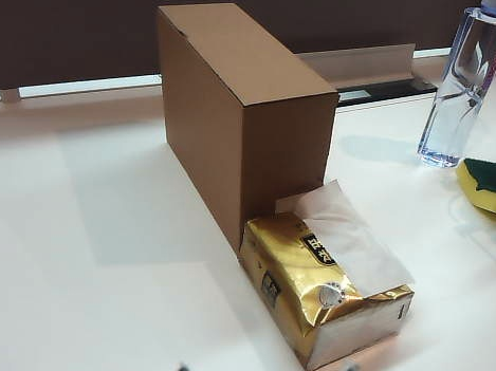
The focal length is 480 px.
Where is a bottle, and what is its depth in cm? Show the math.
Position in the image: (463, 84)
Edge pixels: (444, 69), (490, 86)
Apparent span = √((490 - 444)² + (86 - 69)²) = 49 px
Actual span ≈ 6.1 cm
Depth = focal length × actual span / apparent span = 480 × 6.1 / 49 = 59.8 cm
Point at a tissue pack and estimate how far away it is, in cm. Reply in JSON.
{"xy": [325, 283], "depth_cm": 38.6}
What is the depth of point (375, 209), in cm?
57.8
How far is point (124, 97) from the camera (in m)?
0.703
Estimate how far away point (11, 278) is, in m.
0.420
